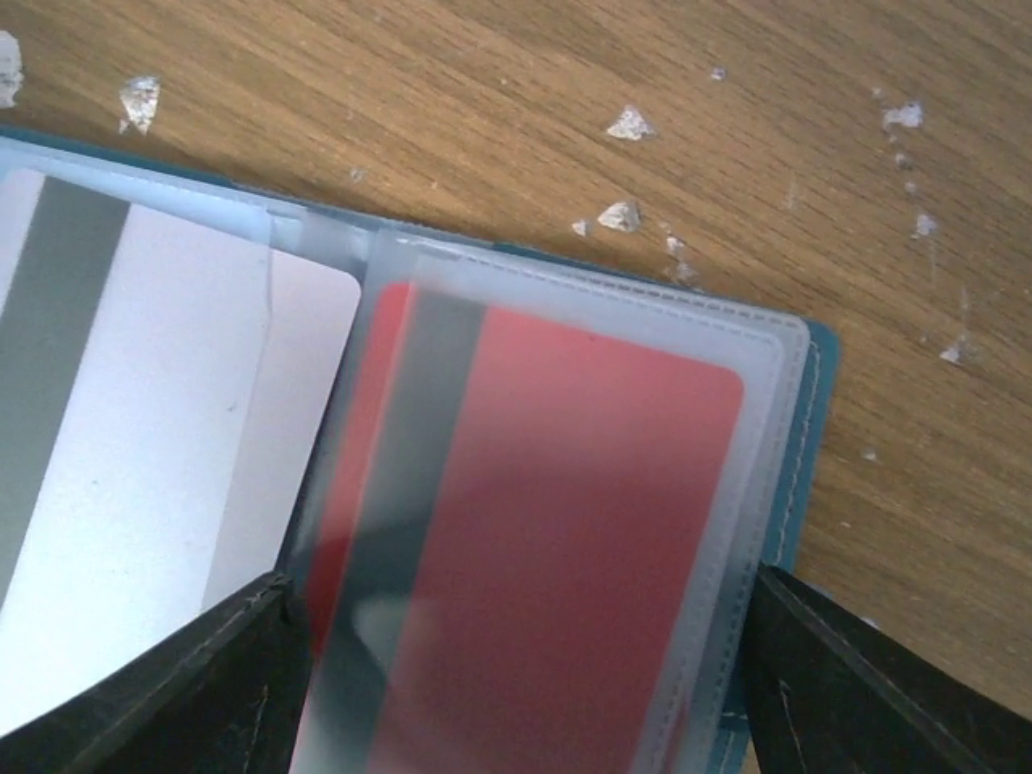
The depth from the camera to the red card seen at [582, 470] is 8.6 cm.
